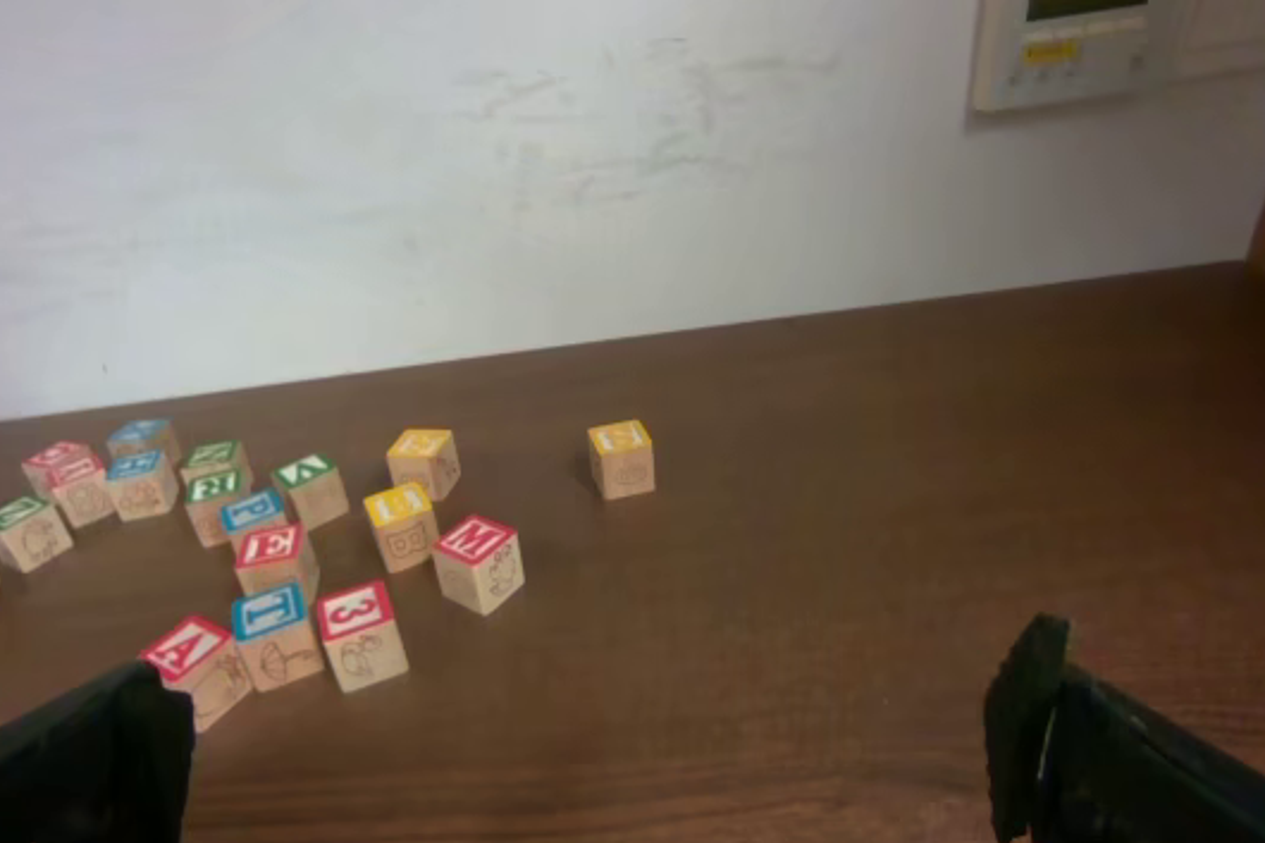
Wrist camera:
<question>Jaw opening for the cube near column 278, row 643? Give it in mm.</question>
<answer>~30 mm</answer>
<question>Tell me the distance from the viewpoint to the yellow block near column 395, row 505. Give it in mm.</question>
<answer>~400 mm</answer>
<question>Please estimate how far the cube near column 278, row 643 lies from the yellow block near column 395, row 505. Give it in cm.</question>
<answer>~9.6 cm</answer>
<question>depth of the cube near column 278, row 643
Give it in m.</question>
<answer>~0.328 m</answer>
